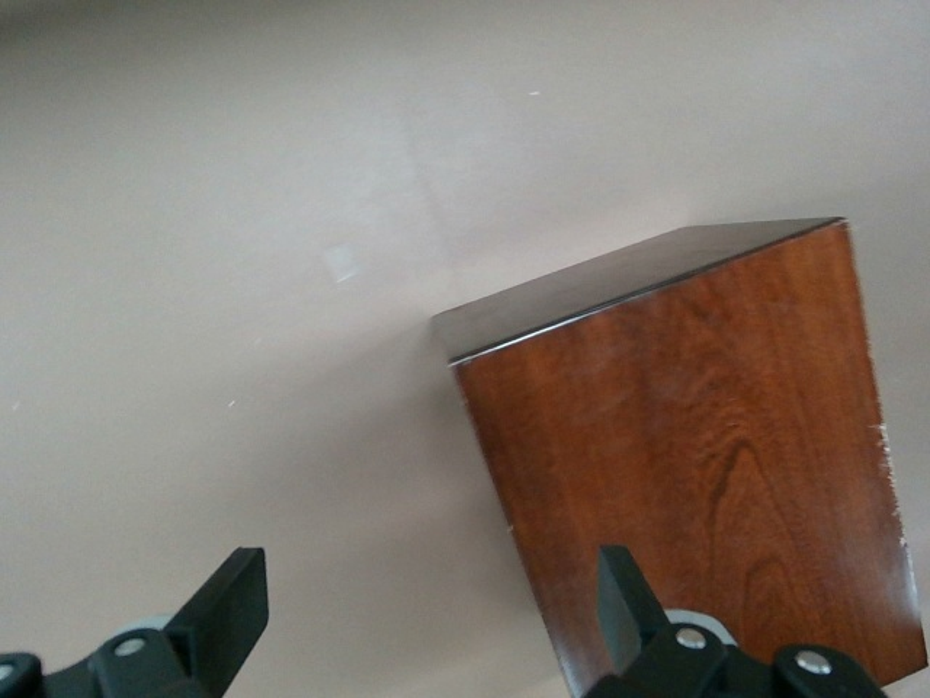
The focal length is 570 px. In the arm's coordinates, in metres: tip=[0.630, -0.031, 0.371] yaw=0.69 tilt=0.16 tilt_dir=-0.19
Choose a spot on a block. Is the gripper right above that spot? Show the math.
Block: pixel (670, 393)
Going straight down, the gripper lands at: (416, 338)
Gap right in the picture ≈ 0.152 m
Gap up in the picture ≈ -0.004 m
Picture right, in the arm's axes = (cos(yaw), sin(yaw)) = (cos(0.69), sin(0.69)) = (0.771, 0.637)
Picture up, in the arm's axes = (-sin(yaw), cos(yaw)) = (-0.637, 0.771)
Move = gap right × picture right + gap up × picture up = 0.152 × (0.771, 0.637) + (-0.004) × (-0.637, 0.771) = (0.120, 0.094) m
Target = tip + move = (0.630, -0.031) + (0.120, 0.094) = (0.750, 0.063) m
Distance to move = √(0.120² + 0.094²) = 0.152 m
Lined up (within 0.02 m)? 0.152 ≥ 0.02, so no
